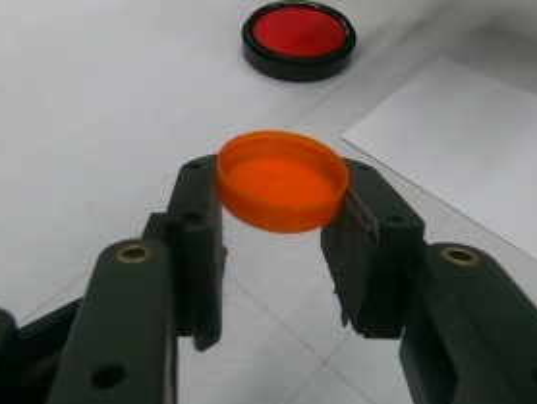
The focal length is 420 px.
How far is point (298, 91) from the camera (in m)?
0.236
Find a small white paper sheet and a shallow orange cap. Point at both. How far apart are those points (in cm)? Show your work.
Small white paper sheet: pixel (534, 169), depth ≈ 20.4 cm
Shallow orange cap: pixel (281, 173), depth ≈ 10.8 cm
Gap across the image ≈ 13.4 cm
Depth gap = 20.4 − 10.8 = 9.6 cm
Total distance = √(gap across the image² + depth gap²) = √(13.4² + 9.6²) = 16.5 cm
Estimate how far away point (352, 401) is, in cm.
14.1
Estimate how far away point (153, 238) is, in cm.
8.9
